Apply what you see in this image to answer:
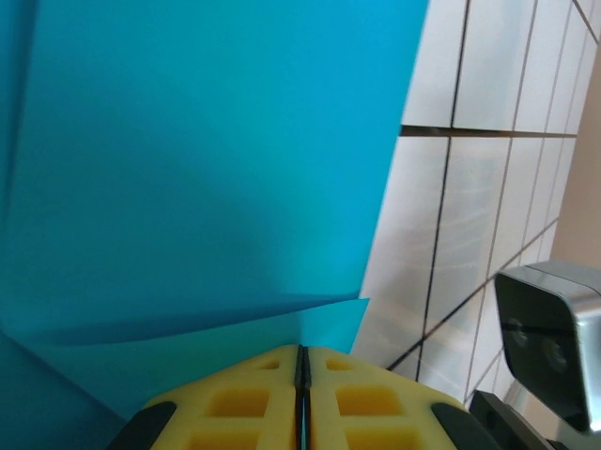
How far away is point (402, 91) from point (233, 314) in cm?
8.7

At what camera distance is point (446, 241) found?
0.18 meters

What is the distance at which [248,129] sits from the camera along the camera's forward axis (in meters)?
0.07

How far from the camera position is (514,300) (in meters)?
0.12

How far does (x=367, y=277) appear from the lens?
130 mm

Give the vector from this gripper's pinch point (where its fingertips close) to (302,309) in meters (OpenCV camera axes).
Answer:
(0.000, -0.012, 0.004)

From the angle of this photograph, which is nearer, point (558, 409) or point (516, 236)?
point (558, 409)

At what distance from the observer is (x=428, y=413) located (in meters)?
0.06

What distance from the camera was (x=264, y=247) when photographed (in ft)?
0.28

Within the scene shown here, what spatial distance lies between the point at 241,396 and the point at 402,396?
1.19 inches

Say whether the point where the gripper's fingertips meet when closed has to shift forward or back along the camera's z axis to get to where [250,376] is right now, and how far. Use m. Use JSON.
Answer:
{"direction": "back", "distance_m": 0.020}

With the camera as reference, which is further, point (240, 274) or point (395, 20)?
point (395, 20)

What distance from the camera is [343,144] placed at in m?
0.10

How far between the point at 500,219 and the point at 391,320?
144 mm

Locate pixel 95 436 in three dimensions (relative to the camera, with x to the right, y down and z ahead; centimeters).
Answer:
(-3.6, 3.7, 6.5)

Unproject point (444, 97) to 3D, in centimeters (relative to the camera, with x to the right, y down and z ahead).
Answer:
(5.8, -5.2, 14.6)

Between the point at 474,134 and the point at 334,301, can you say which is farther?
the point at 474,134

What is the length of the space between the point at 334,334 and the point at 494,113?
0.16 meters

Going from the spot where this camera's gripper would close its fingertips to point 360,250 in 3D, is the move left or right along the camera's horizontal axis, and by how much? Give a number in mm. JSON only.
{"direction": "right", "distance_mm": 17}

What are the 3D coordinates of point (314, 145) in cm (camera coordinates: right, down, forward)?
(0.4, -2.0, 9.1)

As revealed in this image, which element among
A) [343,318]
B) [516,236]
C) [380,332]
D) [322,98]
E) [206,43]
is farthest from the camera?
[516,236]

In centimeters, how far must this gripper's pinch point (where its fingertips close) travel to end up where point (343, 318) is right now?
2.1

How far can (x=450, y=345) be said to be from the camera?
22.1 centimetres

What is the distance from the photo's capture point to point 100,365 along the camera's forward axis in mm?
62

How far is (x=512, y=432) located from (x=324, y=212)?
11.4 centimetres

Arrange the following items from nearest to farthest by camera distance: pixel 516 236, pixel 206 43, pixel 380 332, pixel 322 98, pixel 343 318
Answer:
pixel 206 43 → pixel 322 98 → pixel 343 318 → pixel 380 332 → pixel 516 236

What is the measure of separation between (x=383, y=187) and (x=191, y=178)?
0.07 metres
